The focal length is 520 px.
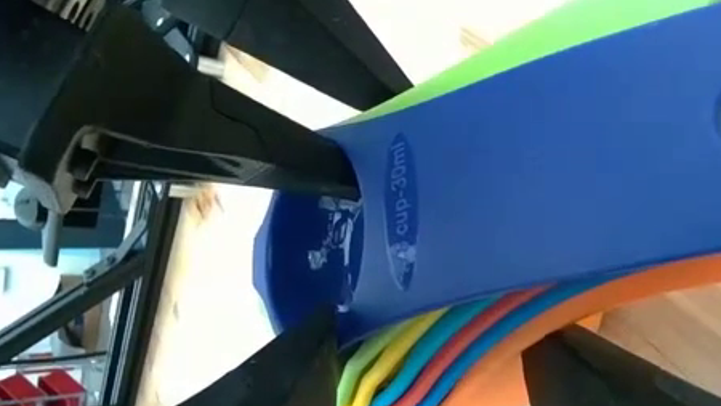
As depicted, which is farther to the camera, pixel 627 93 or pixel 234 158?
pixel 234 158

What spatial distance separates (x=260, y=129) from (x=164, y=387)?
16.49 inches

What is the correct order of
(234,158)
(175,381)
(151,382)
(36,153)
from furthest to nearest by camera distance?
(151,382)
(175,381)
(234,158)
(36,153)

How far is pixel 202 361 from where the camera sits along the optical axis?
38.9 centimetres

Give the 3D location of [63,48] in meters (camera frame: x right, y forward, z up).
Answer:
(-0.054, 0.098, 0.028)

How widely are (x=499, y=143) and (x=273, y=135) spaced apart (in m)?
0.05

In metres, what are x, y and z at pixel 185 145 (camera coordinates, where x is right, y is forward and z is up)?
(-0.036, 0.110, 0.012)

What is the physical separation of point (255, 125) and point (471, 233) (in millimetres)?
56

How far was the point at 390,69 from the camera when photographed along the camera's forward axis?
130 mm

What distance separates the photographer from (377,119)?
110mm

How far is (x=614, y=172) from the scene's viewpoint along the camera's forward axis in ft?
0.23

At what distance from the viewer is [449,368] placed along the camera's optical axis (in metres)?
0.10

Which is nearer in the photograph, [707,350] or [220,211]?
[707,350]

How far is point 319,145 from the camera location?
119mm

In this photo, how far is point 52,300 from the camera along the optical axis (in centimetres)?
45.9

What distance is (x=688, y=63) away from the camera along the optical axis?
6.5 centimetres

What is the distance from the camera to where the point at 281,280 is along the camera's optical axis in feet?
0.39

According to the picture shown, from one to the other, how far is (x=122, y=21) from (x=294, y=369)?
76 millimetres

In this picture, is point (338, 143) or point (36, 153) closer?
point (36, 153)

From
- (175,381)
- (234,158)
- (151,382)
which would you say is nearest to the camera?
(234,158)

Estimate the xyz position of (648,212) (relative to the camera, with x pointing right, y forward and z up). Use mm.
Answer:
(38, 66, -1)

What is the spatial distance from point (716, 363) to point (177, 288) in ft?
1.39

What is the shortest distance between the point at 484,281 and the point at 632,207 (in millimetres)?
25
